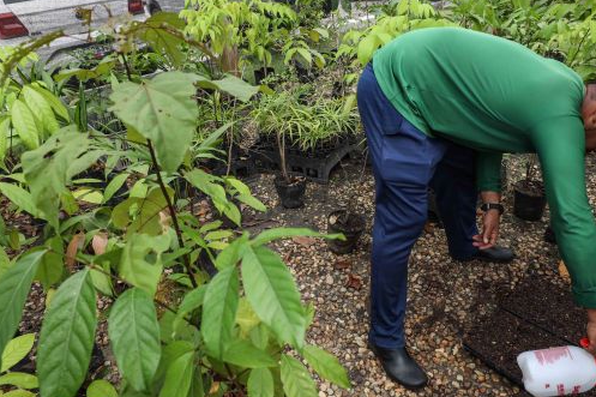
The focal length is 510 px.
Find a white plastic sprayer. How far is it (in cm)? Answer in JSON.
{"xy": [566, 370], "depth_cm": 129.6}
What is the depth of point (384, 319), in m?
1.685
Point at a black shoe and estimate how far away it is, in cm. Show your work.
Position in the image: (489, 254)
Endpoints: (452, 257), (515, 253)
Span in the image = √((515 − 452)² + (257 − 253)²) = 63 px
Real span ≈ 25.7 cm
Distance = focal length × real span ÷ span in the image = 510 × 25.7 ÷ 63 = 208.0 cm
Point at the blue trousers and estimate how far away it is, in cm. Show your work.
Position in the image: (408, 204)
Endpoints: (369, 65), (401, 346)
Span in the image = √((401 − 369)² + (346 − 65)²) = 283 px
Real span ≈ 88.5 cm
Distance = focal length × real span ÷ span in the image = 510 × 88.5 ÷ 283 = 159.5 cm
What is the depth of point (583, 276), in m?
1.238
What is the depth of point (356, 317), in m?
1.950
